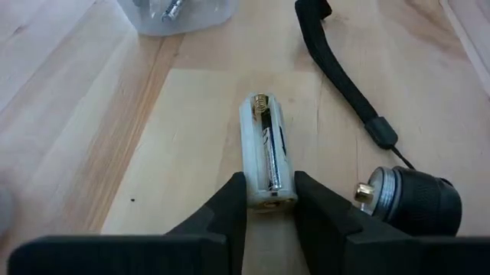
In this picture, the pale battery holder @ (x=268, y=153) is positioned, with respect to the black flashlight cap @ (x=416, y=202), to the left.
Toward the pale battery holder @ (x=268, y=153), the black flashlight cap @ (x=416, y=202) must move in the image in this vertical direction: up.
